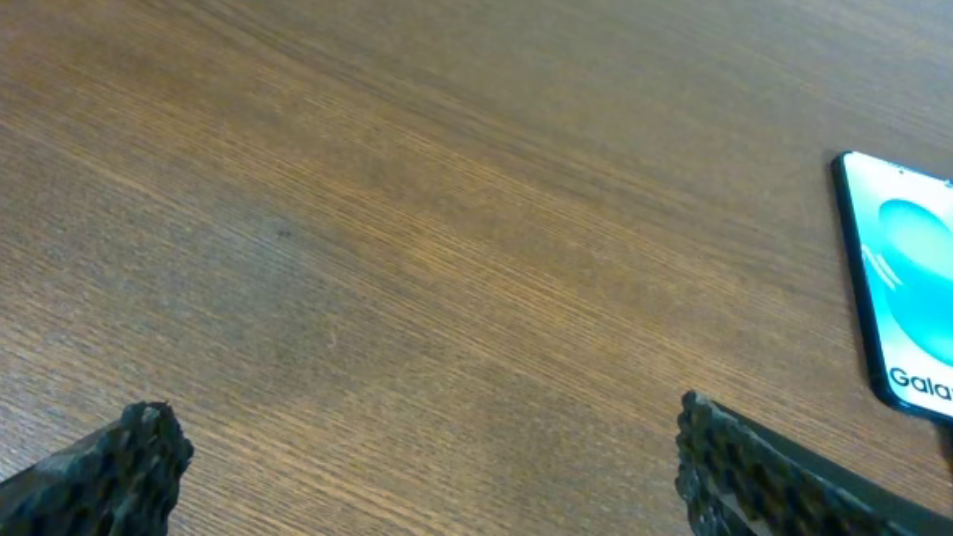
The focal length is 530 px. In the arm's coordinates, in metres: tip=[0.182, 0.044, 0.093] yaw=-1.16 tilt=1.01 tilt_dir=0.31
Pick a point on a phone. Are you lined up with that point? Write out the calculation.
Phone: pixel (896, 202)
Spot straight below the gripper: (381, 493)
Error right in the picture ≈ 0.278 m
Error up in the picture ≈ 0.155 m
Picture right, in the arm's axes = (cos(yaw), sin(yaw)) = (cos(-1.16), sin(-1.16)) = (0.399, -0.917)
Picture up, in the arm's axes = (-sin(yaw), cos(yaw)) = (0.917, 0.399)
Move = error right * picture right + error up * picture up = 0.278 * (0.399, -0.917) + 0.155 * (0.917, 0.399) = (0.253, -0.193) m
Goal = tip + move = (0.182, 0.044) + (0.253, -0.193) = (0.435, -0.149) m
Distance to move = sqrt(0.253^2 + (-0.193)^2) = 0.318 m
Lined up (within 0.02 m)? 0.318 >= 0.02, so no
